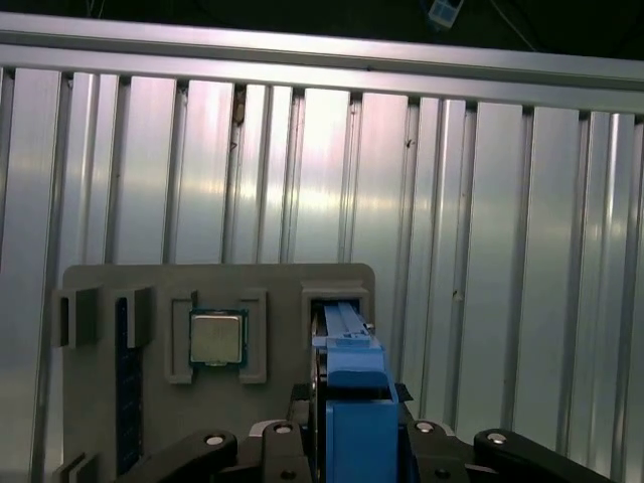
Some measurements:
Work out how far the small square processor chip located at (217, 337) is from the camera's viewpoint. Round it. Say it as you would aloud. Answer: twenty-five centimetres
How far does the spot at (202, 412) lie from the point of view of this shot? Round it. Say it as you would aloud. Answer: twenty-six centimetres
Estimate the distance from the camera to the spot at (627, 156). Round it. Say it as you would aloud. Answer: twenty-eight centimetres
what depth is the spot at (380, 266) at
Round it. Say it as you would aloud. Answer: twenty-seven centimetres
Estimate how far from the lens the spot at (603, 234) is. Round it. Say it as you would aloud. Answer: twenty-seven centimetres
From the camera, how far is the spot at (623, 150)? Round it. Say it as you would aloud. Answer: twenty-seven centimetres
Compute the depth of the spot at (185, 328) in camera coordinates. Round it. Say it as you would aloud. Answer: twenty-five centimetres
